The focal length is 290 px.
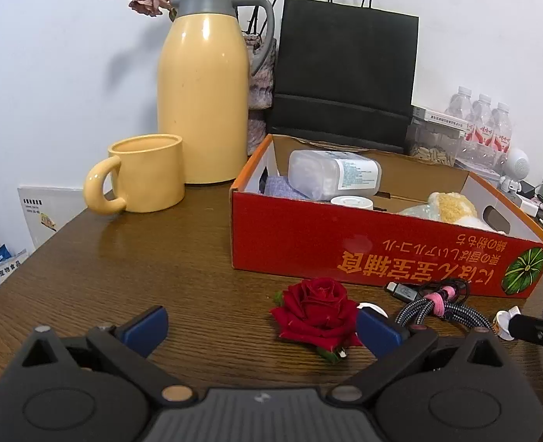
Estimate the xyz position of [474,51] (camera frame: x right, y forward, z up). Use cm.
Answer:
(47.8, 46.7, 41.0)

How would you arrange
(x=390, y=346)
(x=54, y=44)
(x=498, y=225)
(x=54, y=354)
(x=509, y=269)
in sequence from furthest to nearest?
1. (x=54, y=44)
2. (x=498, y=225)
3. (x=509, y=269)
4. (x=390, y=346)
5. (x=54, y=354)

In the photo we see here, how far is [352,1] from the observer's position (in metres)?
0.476

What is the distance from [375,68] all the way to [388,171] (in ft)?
0.682

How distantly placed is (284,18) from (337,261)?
1.500 ft

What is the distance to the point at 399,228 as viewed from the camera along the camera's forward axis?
0.200m

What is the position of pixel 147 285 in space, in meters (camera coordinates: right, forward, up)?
(-0.101, 0.215, -0.051)

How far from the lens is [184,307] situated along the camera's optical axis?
197 millimetres

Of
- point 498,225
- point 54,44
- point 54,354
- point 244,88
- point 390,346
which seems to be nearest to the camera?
point 54,354

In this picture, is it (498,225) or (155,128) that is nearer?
(498,225)

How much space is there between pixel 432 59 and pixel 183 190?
1.957ft

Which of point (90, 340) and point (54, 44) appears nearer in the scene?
point (90, 340)

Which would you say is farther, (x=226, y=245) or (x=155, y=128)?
(x=155, y=128)

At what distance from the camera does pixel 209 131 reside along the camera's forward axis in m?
0.375

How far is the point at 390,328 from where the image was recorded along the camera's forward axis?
4.08 inches

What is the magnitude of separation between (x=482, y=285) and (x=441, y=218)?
0.087 m

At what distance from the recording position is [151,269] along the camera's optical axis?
232 mm

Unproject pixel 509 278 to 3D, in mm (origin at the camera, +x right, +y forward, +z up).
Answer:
(233, 207, -51)

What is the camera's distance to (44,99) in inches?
24.95

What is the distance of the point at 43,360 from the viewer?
64 millimetres

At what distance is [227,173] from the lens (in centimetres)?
41.3

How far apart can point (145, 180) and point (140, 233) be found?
6.4 cm

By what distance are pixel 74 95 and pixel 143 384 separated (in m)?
0.877
